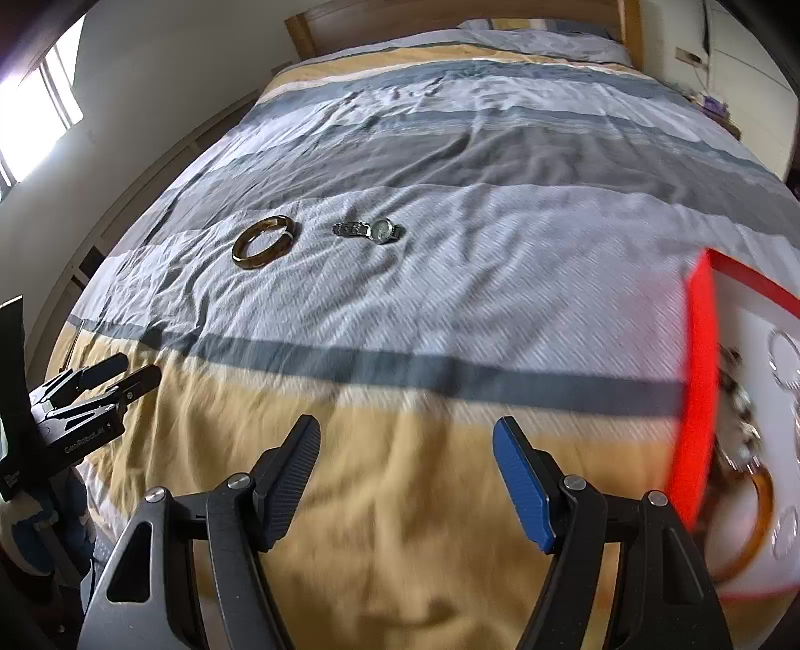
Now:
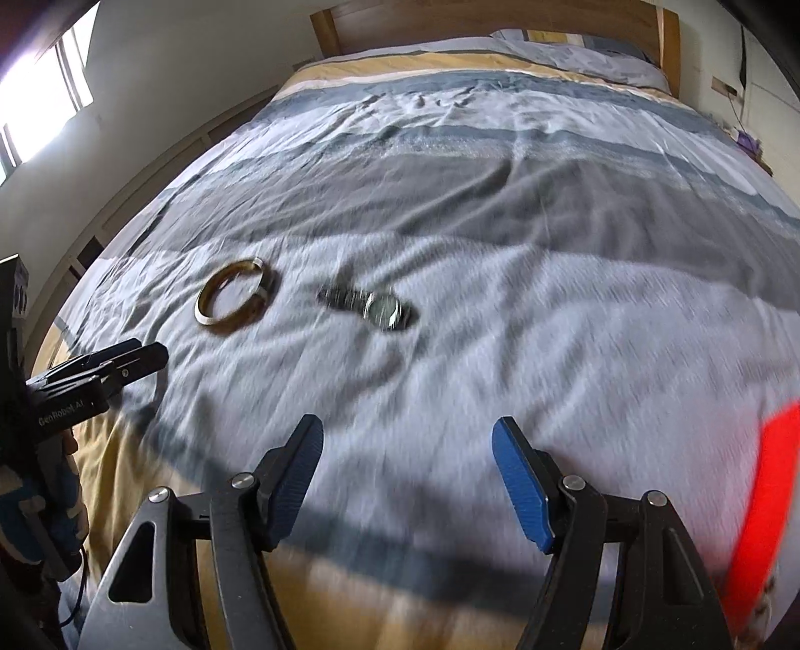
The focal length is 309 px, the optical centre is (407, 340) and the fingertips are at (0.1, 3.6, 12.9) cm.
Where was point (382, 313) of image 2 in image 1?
[380, 232]
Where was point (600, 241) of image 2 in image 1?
[534, 176]
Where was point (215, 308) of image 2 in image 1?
[249, 253]
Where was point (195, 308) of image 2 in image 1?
[230, 256]
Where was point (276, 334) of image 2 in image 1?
[303, 256]
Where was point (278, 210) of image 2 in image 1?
[290, 184]
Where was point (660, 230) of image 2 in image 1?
[586, 166]
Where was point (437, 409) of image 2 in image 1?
[422, 279]
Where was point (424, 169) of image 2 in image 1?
[402, 145]
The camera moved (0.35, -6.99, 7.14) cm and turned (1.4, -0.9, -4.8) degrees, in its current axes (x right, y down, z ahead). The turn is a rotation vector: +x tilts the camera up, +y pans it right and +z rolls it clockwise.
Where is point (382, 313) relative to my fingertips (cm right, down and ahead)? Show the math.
Match in image 1: (380, 232)
Lens distortion: too large to triangulate
Depth ≈ 17.7 cm
Right of the camera = (x − centre x) × depth ÷ focal length = (382 − 407) × 17.7 ÷ 309 = -1.4 cm
Down from the camera = (y − centre y) × depth ÷ focal length = (313 − 340) × 17.7 ÷ 309 = -1.5 cm
Offset = (right, down, depth) − fingertips = (-1.4, -1.5, 17.7) − (0.1, 3.6, 12.9) = (-1.5, -5.1, 4.8) cm
Is that point where the fingertips would close? no
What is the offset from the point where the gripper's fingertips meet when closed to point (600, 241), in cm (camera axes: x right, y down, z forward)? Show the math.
Match in image 1: (534, 176)
Lens distortion: too large to triangulate
Depth ≈ 17.6 cm
Right of the camera ≈ 13.4 cm
Down from the camera ≈ -6.9 cm
Offset = (right, down, depth) − fingertips = (13.4, -6.9, 17.6) − (0.1, 3.6, 12.9) = (13.3, -10.5, 4.7) cm
Is that point where the fingertips would close? no
